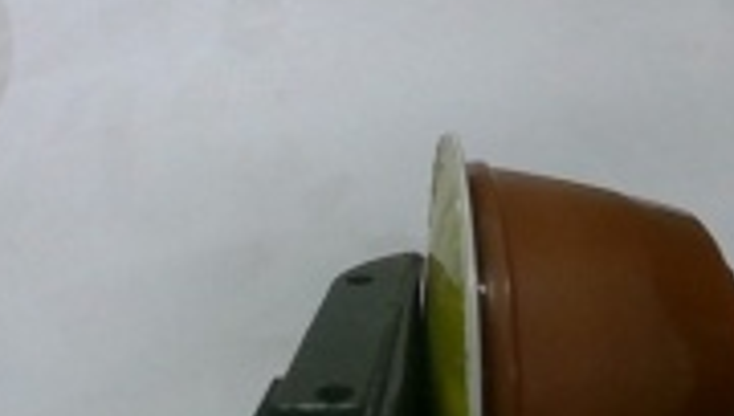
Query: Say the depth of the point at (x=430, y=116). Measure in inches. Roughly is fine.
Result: about 7 in
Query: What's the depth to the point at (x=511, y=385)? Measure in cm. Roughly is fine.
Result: about 8 cm
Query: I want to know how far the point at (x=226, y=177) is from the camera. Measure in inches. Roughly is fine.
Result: about 7 in
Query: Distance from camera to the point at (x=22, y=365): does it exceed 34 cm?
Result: no
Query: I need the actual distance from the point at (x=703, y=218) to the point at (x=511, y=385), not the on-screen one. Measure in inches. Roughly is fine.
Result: about 3 in
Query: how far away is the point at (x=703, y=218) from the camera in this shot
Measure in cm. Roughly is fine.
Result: about 15 cm
